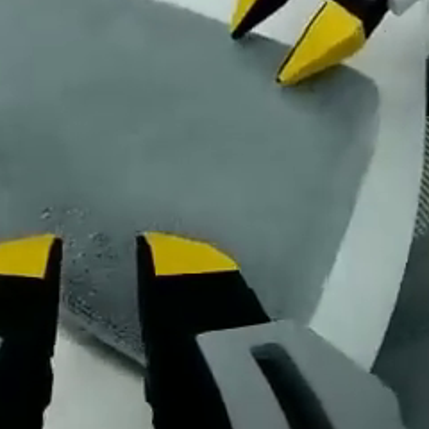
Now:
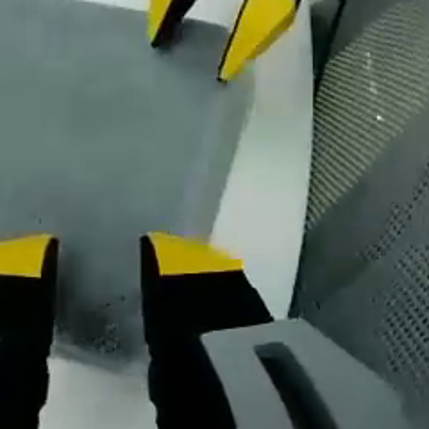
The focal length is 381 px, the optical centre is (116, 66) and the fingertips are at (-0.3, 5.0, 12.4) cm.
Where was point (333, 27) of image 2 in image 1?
out of view
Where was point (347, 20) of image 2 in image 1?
out of view
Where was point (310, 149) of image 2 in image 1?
[414, 201]
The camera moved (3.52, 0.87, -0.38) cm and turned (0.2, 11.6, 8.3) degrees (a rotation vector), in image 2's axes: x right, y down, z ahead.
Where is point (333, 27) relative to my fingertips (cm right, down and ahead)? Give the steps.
In image 1: out of view, so can't triangulate
Estimated depth ≈ 24.3 cm
Right of the camera ≈ 15.8 cm
Down from the camera ≈ -2.8 cm
From the fingertips = (right, down, depth) - fingertips = (15.8, -2.8, 24.3) - (-0.3, 5.0, 12.4) = (16.1, -7.8, 11.9) cm
Would closing now pinch that exact spot? no
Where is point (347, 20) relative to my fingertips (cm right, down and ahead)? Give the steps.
In image 1: out of view, so can't triangulate
Estimated depth ≈ 22.8 cm
Right of the camera ≈ 16.1 cm
Down from the camera ≈ -3.2 cm
From the fingertips = (right, down, depth) - fingertips = (16.1, -3.2, 22.8) - (-0.3, 5.0, 12.4) = (16.4, -8.2, 10.4) cm
Would closing now pinch that exact spot? no
